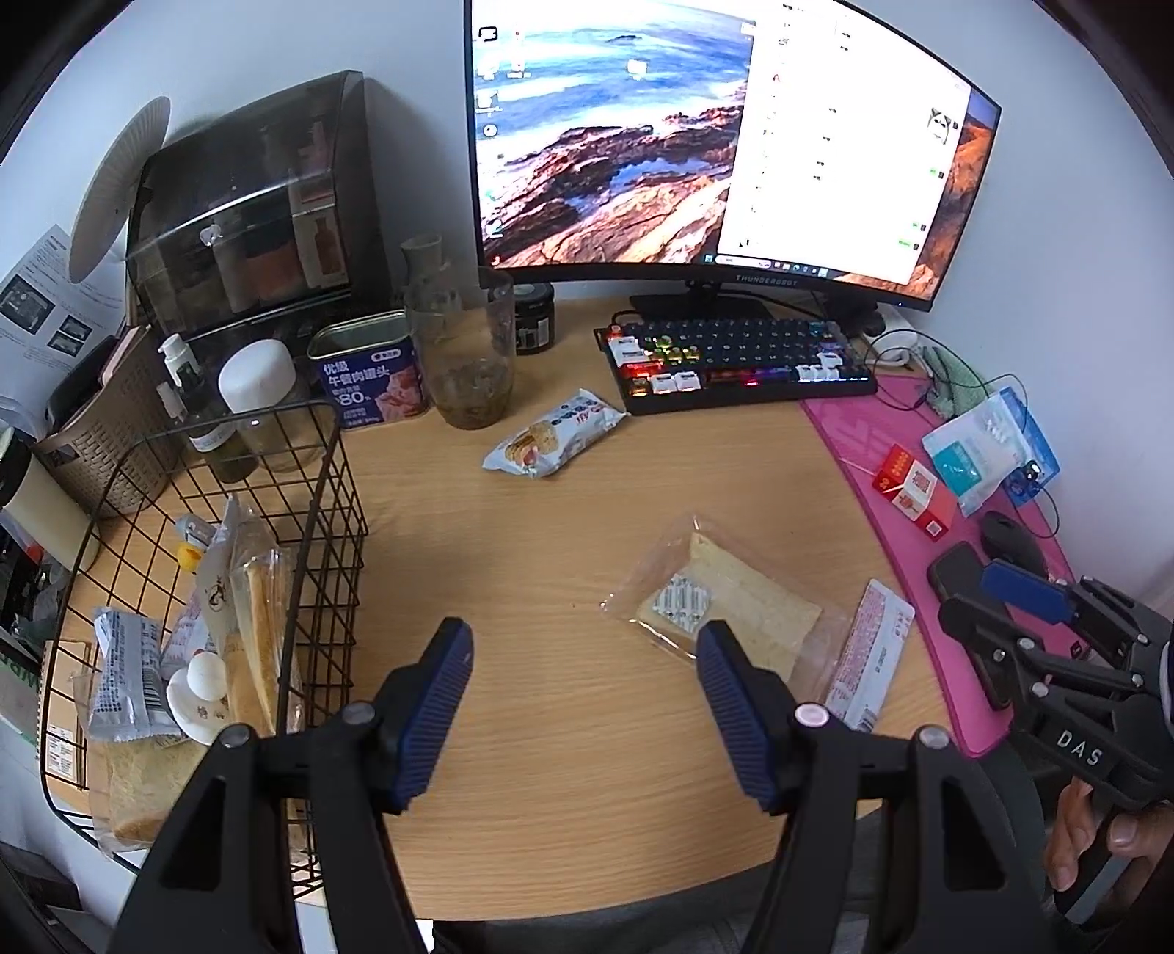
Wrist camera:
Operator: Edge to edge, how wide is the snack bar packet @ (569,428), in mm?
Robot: I'd estimate 41 mm.
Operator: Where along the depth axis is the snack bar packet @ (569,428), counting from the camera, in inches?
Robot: Depth: 13.7 in.
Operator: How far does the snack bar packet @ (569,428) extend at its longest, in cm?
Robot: That's around 9.9 cm.
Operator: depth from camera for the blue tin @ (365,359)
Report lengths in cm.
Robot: Somewhere near 32.7 cm.
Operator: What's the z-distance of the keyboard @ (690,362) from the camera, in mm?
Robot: Around 413 mm.
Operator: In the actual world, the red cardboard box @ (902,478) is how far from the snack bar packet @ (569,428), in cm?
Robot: Straight line: 30.5 cm.
